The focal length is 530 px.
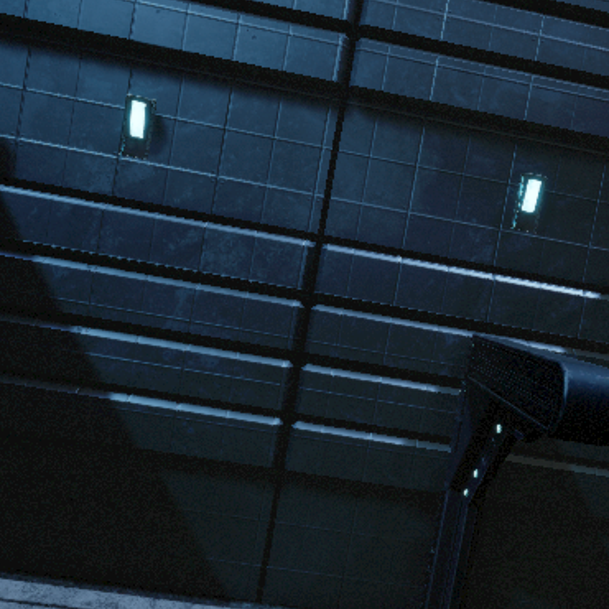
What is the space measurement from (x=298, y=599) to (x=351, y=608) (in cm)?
87

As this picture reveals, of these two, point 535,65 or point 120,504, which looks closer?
point 535,65

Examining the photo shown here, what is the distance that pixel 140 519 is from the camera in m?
8.69

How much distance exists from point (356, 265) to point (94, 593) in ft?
21.3

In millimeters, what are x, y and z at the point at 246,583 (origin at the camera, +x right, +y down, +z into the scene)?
(-893, 4525, 8580)

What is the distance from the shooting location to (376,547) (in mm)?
8395

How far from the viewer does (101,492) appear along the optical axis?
873 cm

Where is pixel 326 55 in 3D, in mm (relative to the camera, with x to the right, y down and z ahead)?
(392, -3744, 8110)

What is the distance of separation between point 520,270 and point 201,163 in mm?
5297

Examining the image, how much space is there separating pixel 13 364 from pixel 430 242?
6591 millimetres

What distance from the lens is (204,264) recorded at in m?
8.32

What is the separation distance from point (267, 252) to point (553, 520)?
641 cm

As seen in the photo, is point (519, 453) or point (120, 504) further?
point (120, 504)

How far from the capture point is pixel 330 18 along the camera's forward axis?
26.6ft

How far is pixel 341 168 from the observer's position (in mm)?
8328

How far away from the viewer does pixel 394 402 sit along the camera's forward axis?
812 cm

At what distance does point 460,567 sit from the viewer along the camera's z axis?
737cm

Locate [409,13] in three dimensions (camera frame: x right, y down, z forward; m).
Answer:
(1.63, -4.39, 7.99)

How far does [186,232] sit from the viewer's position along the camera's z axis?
8.33 metres

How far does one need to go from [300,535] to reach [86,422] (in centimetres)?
376
